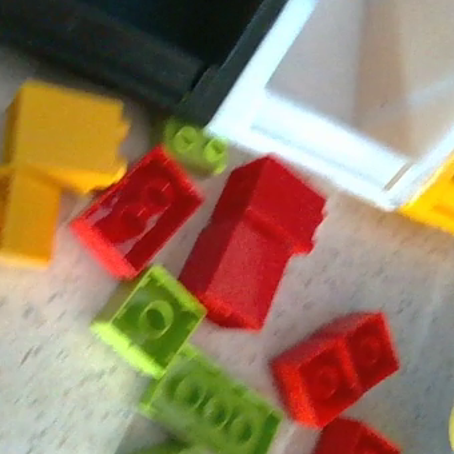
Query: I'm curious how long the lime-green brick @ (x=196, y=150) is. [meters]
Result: 0.034 meters
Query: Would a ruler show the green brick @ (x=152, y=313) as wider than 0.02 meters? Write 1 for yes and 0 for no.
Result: 1
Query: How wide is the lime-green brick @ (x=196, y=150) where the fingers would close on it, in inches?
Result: 0.7 inches
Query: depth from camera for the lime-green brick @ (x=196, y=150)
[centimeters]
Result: 23.1 centimeters
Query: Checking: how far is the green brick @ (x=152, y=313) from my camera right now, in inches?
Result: 8.2 inches
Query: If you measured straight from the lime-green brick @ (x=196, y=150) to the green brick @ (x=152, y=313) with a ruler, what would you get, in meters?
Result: 0.074 meters
